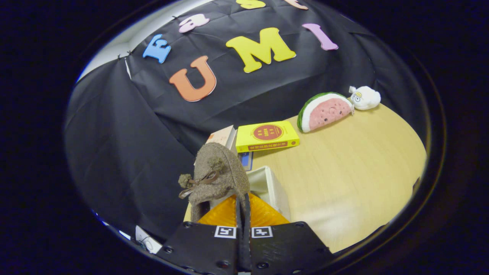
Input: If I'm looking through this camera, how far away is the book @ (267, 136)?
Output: 52.5 cm.
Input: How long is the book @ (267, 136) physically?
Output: 27.1 cm.
